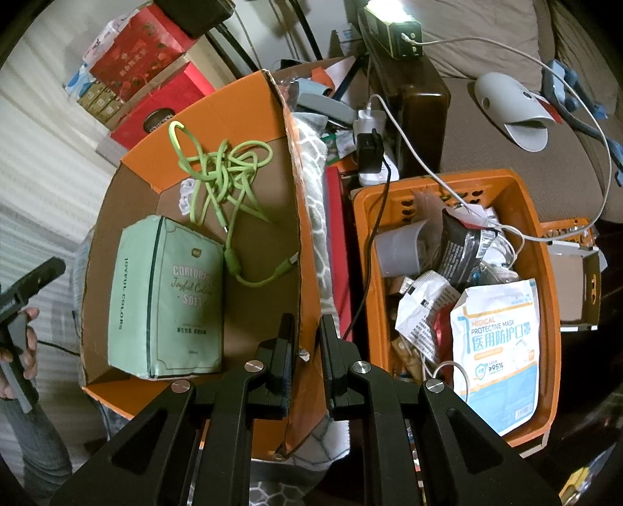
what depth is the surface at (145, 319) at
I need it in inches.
5.3 in
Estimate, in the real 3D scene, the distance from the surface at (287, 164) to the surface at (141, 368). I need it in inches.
9.1 in
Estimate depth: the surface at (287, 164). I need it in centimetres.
24.1 cm
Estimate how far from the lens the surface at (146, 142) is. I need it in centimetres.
22.6 cm
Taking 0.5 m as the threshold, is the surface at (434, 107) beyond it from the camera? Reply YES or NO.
NO
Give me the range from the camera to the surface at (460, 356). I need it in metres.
0.173 m
